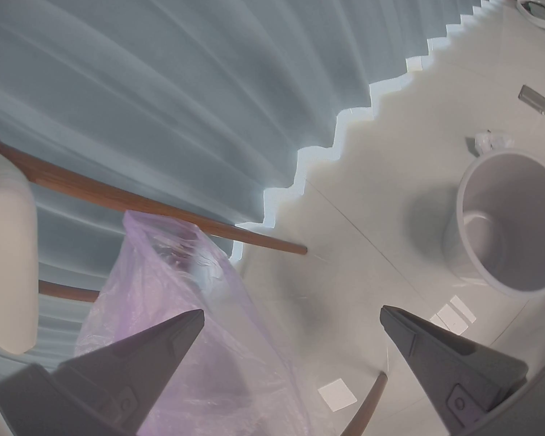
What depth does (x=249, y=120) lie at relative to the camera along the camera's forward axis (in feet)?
1.522

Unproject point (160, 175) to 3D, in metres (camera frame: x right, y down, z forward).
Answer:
(-0.264, -0.100, 0.403)

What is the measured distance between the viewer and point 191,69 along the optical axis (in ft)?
1.042

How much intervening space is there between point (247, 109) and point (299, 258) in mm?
460

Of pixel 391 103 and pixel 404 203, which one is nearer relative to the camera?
pixel 404 203

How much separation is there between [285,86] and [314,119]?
13.3 cm

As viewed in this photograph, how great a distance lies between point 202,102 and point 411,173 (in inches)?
22.33

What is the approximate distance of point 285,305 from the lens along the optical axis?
56.1 centimetres

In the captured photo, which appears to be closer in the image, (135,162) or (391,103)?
(135,162)

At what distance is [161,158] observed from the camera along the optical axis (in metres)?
0.403

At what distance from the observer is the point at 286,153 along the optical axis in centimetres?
60.6

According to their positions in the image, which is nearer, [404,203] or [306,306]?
[404,203]

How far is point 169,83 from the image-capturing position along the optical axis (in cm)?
28.9

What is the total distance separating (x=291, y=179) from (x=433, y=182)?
44.0 cm

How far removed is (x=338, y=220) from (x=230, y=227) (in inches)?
13.45

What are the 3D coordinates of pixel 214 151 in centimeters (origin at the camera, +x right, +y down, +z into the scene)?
(-16.9, -19.2, 52.0)

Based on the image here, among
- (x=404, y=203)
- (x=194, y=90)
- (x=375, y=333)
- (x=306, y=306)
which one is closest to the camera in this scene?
(x=194, y=90)

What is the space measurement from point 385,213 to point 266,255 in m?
0.414

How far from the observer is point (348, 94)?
1.778 feet

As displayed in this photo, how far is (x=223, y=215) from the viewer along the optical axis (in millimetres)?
628

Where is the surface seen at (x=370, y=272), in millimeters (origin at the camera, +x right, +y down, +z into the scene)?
(255, 144, 444)

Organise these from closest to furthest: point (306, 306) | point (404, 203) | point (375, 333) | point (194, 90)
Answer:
point (194, 90) → point (375, 333) → point (404, 203) → point (306, 306)

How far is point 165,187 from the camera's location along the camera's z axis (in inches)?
18.11
